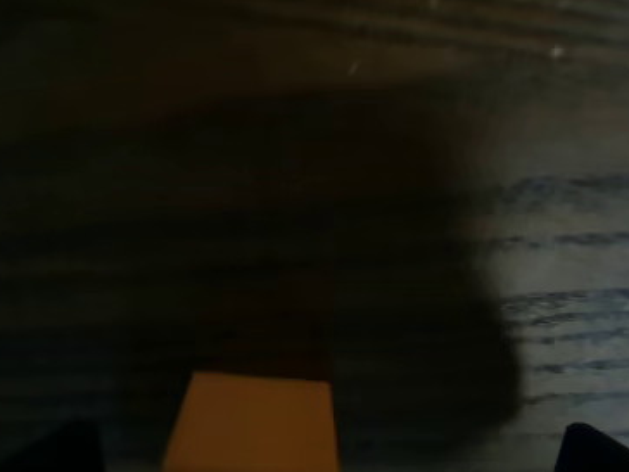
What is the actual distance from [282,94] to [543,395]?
74 millimetres

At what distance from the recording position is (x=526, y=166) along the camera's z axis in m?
0.095

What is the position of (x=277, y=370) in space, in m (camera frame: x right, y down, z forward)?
(-0.007, 0.025, 0.103)

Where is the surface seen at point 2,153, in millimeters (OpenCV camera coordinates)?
(-50, -13, 91)

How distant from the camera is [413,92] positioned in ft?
0.298

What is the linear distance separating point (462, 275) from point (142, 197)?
57mm

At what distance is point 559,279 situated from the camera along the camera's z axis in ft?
0.329

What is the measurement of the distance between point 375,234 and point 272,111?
0.089ft

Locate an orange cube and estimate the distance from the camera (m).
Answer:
(249, 465), 0.076 m

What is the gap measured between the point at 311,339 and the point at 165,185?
37 millimetres

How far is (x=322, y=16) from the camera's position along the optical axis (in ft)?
0.287

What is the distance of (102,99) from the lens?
0.090 m

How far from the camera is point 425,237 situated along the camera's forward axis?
9.7cm

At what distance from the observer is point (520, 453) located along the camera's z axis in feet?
0.359

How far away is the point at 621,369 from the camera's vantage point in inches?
4.14
